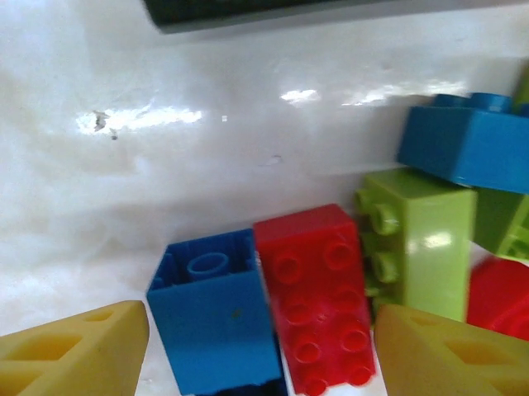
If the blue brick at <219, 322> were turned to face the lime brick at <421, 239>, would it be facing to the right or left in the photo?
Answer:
Right
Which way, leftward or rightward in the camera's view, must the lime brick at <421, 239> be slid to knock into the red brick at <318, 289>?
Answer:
Leftward
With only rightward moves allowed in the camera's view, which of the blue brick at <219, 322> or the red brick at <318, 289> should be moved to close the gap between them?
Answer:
The blue brick
